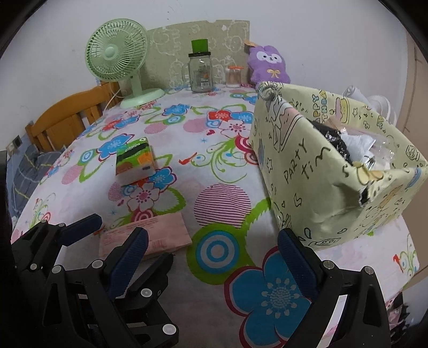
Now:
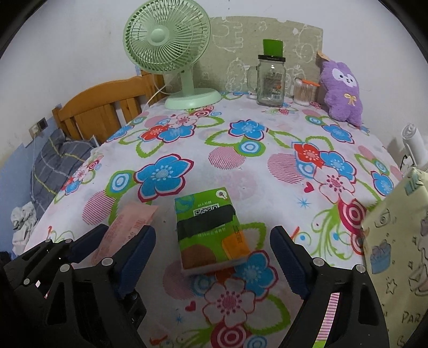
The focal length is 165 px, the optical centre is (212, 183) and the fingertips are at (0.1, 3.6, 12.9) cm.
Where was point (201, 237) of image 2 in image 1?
[127, 159]
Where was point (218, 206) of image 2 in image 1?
[139, 144]
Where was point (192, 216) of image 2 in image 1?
[124, 152]
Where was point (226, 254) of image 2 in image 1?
[138, 162]
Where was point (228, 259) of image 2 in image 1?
[139, 164]
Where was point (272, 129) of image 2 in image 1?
[195, 106]
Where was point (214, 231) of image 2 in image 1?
[134, 155]
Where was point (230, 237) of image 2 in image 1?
[142, 154]
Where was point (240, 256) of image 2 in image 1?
[145, 162]
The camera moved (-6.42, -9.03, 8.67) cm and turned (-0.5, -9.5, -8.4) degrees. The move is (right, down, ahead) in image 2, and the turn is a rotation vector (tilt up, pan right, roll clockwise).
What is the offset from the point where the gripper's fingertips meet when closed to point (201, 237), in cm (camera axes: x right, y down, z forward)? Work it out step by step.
In image 1: (127, 159)
Lens distortion: too large to triangulate
Estimated depth ~ 12.5 cm
Right of the camera = (x - centre x) * depth / focal length = (201 - 212) * 12.5 / 165 = -0.8 cm
Down from the camera = (y - centre y) * depth / focal length = (237 - 183) * 12.5 / 165 = 4.1 cm
From the fingertips = (right, down, depth) - fingertips = (-0.8, 4.1, 12.5) - (0.1, 3.6, 12.9) = (-0.9, 0.5, -0.4) cm
Between the fingers? yes
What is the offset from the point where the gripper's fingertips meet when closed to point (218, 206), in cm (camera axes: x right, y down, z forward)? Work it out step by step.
In image 1: (139, 144)
Lens distortion: too large to triangulate
Estimated depth ~ 14.3 cm
Right of the camera = (x - centre x) * depth / focal length = (218 - 212) * 14.3 / 165 = 0.5 cm
Down from the camera = (y - centre y) * depth / focal length = (206 - 183) * 14.3 / 165 = 2.0 cm
From the fingertips = (right, down, depth) - fingertips = (0.5, 2.0, 14.3) - (0.1, 3.6, 12.9) = (0.4, -1.6, 1.4) cm
Between the fingers? no
